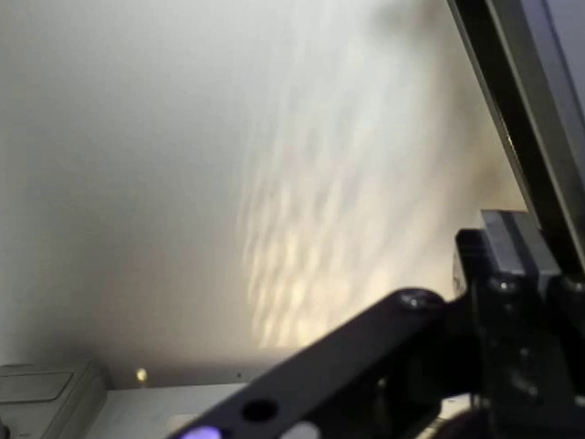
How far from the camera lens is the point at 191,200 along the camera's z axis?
0.419 metres

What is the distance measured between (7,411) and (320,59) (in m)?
0.297

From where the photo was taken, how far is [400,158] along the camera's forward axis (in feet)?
1.267

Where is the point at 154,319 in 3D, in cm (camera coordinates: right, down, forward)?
(-9.5, 7.0, 46.7)

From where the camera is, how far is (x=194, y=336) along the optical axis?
46.9 centimetres

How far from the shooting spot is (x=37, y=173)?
1.396ft

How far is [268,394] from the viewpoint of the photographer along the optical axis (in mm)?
98

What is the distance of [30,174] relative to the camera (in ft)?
1.398

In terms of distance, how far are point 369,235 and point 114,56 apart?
0.629ft

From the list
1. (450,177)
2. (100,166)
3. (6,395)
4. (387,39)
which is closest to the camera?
(387,39)

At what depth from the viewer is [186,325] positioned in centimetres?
46.6

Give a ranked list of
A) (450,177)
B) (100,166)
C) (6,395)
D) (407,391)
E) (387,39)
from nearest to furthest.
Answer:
(407,391) → (387,39) → (450,177) → (100,166) → (6,395)

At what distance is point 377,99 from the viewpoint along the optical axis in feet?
1.216

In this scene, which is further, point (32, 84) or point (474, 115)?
point (32, 84)

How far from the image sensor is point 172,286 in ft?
1.484

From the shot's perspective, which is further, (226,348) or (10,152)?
(226,348)

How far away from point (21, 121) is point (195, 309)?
0.166 metres

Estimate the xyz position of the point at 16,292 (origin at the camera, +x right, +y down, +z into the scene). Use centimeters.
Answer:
(-18.8, 4.9, 47.1)

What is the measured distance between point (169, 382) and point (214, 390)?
4.4 centimetres

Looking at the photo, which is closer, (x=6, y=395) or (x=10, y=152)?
(x=10, y=152)

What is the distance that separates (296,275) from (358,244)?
4.9 centimetres

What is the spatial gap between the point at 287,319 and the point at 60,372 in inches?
6.18

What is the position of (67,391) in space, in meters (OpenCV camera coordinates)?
(-0.145, 0.111, 0.444)
